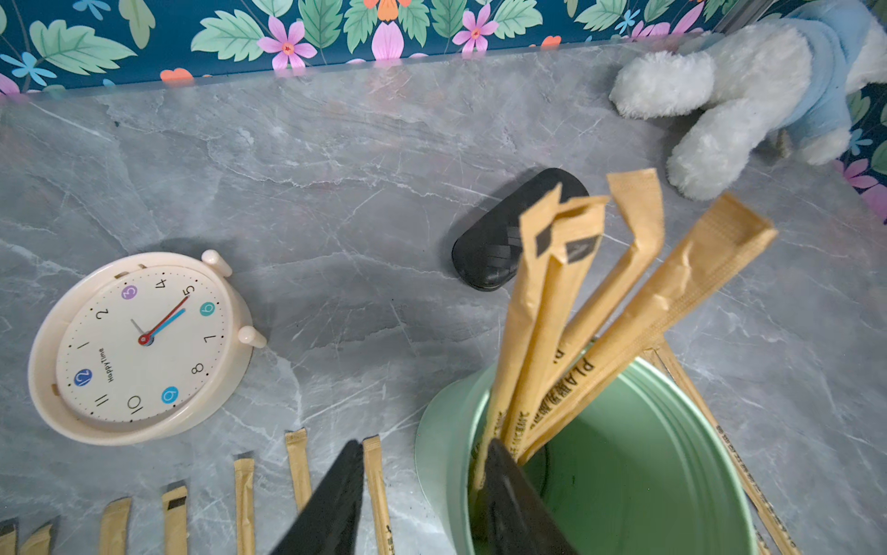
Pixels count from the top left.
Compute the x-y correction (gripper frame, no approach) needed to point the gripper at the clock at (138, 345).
left by 204 mm / down by 50 mm
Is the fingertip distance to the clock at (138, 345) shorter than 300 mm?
yes
